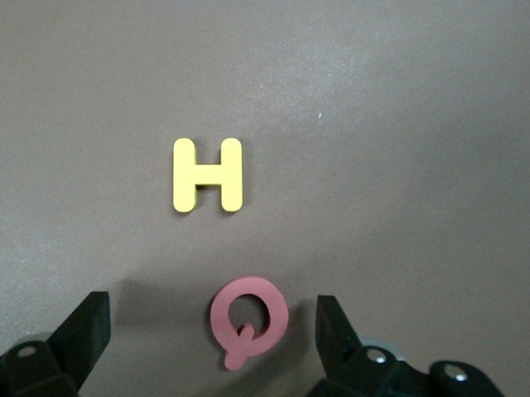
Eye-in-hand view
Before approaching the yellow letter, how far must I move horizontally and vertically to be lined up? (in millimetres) 9 mm left, then 64 mm up
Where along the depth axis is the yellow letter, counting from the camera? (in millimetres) approx. 155 mm
